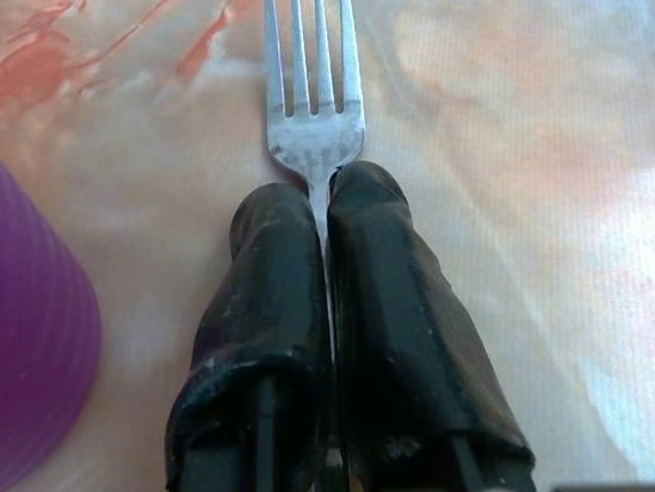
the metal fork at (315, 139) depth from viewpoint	123 mm
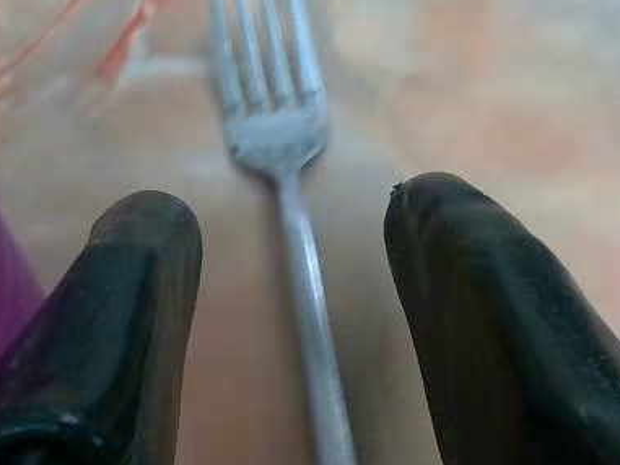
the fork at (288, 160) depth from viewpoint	147 mm
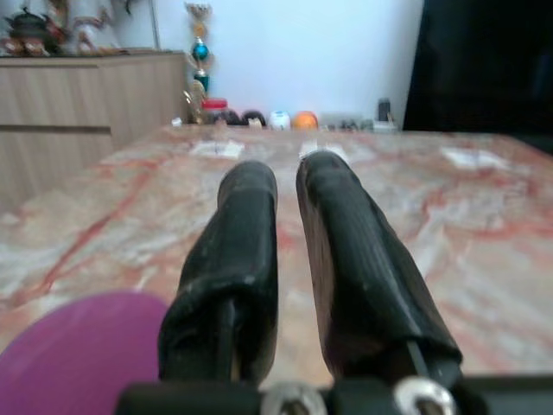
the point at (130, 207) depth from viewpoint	474 mm
